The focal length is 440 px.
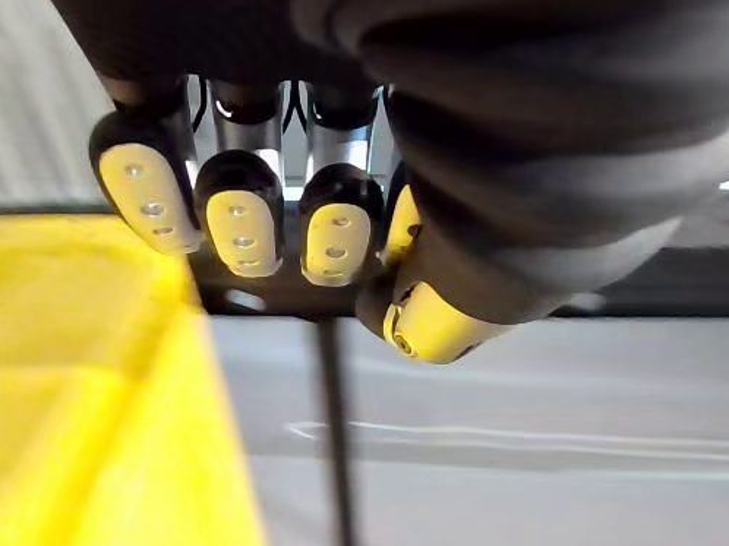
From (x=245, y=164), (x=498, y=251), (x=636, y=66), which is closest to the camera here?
(x=636, y=66)

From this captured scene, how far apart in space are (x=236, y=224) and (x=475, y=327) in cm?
5.9

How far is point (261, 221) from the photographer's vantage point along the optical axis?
10.6cm

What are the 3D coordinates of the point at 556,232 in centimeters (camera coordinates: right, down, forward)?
(2.7, -0.6, 6.5)

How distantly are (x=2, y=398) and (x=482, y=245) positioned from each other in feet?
0.28

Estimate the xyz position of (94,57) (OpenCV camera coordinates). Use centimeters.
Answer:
(-4.6, -3.7, 7.5)

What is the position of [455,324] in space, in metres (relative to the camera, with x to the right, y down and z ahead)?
(0.018, 0.010, 0.088)

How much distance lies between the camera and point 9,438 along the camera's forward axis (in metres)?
0.07

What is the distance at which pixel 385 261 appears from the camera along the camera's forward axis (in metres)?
0.11

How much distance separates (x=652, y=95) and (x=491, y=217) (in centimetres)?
2.3

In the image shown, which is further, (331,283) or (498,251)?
(331,283)

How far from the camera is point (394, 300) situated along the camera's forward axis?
0.342 feet

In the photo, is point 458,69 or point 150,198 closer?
point 458,69

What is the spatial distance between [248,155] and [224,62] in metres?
0.03

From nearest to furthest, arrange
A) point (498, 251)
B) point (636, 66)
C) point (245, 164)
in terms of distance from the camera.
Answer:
1. point (636, 66)
2. point (498, 251)
3. point (245, 164)

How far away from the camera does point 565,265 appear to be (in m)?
0.07

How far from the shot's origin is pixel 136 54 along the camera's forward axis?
71mm

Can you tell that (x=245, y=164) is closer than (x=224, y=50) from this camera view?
No

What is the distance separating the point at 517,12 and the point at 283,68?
3.5 centimetres

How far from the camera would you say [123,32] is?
66mm

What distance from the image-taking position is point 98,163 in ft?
0.30

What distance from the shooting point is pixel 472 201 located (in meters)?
0.07

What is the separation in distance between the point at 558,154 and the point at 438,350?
5.3cm
